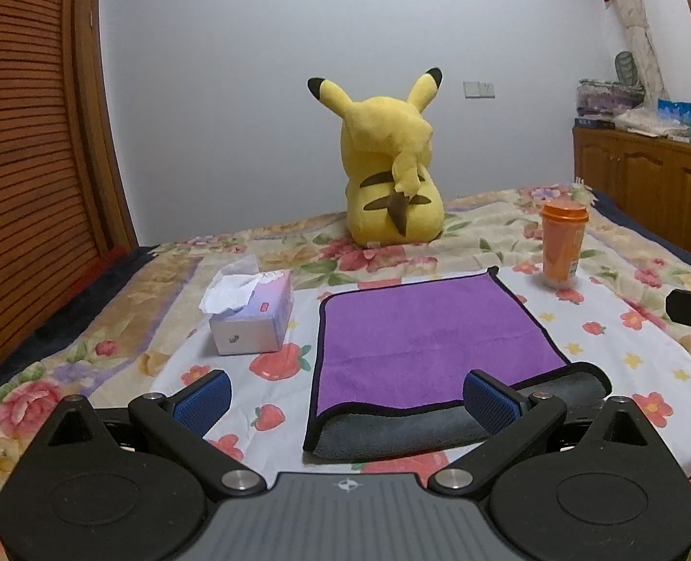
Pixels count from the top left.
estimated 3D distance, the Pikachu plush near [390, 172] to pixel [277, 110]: 112 centimeters
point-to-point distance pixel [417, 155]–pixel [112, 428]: 76 centimeters
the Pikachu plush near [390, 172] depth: 78 centimeters
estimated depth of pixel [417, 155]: 74 centimeters
